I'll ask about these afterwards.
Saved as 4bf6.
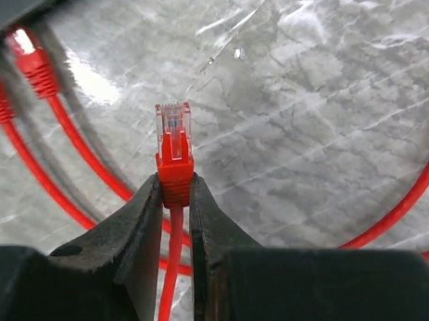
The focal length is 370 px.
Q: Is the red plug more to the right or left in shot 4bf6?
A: left
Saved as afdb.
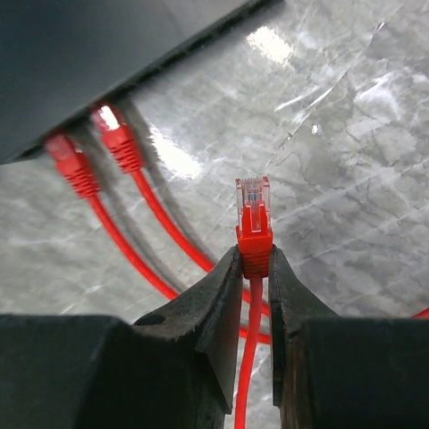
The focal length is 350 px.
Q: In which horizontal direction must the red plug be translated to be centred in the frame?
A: right
